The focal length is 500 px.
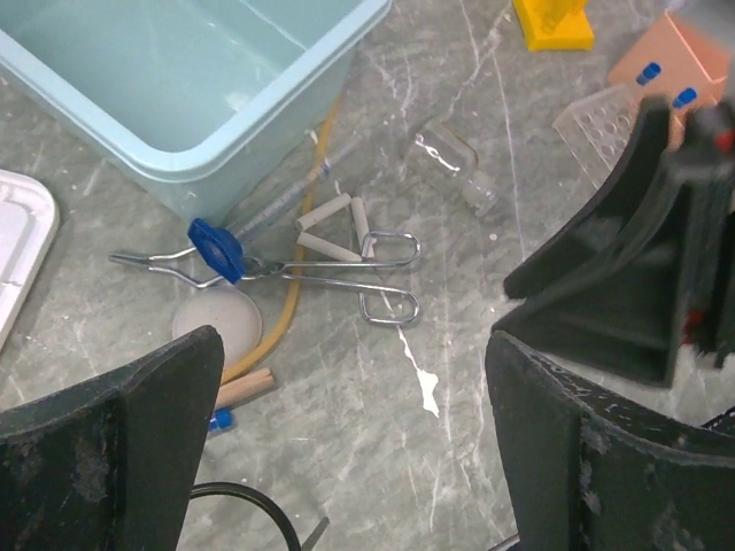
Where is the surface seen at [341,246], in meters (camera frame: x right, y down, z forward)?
(-0.021, -0.024, 0.415)

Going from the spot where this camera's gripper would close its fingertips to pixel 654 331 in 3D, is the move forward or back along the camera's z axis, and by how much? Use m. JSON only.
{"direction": "forward", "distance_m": 0.053}

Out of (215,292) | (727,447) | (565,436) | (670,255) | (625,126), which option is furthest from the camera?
(625,126)

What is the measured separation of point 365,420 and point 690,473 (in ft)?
1.102

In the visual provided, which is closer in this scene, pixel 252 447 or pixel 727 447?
pixel 727 447

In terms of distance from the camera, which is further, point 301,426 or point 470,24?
point 470,24

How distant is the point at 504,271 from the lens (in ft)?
1.435

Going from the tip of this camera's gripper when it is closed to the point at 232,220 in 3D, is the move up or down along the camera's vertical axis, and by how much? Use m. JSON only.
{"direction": "up", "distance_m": 0.062}

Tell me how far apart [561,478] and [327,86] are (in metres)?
0.340

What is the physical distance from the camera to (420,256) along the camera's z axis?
1.399ft

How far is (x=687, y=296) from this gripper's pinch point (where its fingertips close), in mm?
128

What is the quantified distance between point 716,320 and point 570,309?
2.12 inches

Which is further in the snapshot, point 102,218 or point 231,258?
point 102,218

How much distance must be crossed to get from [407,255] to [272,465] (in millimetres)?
197

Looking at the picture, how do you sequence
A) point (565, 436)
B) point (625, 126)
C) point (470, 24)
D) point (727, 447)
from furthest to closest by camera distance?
point (470, 24) > point (625, 126) > point (565, 436) > point (727, 447)

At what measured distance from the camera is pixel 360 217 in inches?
16.41

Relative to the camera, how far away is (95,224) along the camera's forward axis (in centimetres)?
38.3

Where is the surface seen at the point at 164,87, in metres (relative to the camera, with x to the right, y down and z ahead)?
(-0.175, -0.162, 0.428)

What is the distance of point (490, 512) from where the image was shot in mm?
370

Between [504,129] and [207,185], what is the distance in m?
0.310

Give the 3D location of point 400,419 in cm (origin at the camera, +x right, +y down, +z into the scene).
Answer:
(2.5, 11.1, 38.0)

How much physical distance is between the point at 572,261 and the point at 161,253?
0.972 ft

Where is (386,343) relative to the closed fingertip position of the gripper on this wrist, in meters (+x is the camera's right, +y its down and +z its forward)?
(0.020, 0.036, 0.247)

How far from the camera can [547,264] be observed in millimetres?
258

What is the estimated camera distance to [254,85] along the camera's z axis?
444mm

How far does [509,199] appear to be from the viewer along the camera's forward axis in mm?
463

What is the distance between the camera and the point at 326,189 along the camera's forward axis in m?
0.429
